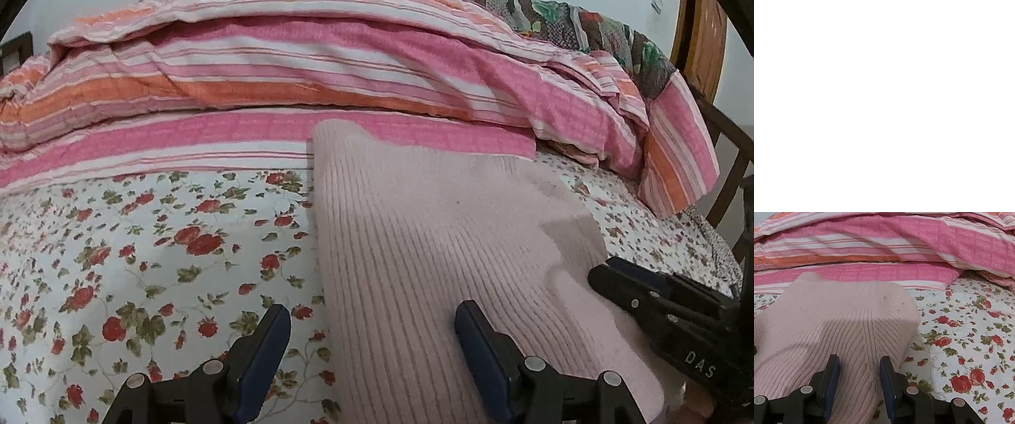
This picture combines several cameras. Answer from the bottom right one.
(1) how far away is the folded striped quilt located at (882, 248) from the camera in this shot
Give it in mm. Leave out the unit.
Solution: 311
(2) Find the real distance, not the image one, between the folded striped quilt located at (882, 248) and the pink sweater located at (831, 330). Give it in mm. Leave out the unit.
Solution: 230
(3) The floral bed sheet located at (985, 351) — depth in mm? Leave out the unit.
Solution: 166
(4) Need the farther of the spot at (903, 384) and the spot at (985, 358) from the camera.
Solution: spot at (985, 358)
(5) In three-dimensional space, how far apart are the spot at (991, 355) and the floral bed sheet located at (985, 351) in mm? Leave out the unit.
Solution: 11
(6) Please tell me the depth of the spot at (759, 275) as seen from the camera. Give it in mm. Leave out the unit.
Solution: 396
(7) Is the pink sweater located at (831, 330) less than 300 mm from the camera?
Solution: yes
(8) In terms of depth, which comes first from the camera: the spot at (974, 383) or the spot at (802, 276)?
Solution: spot at (974, 383)
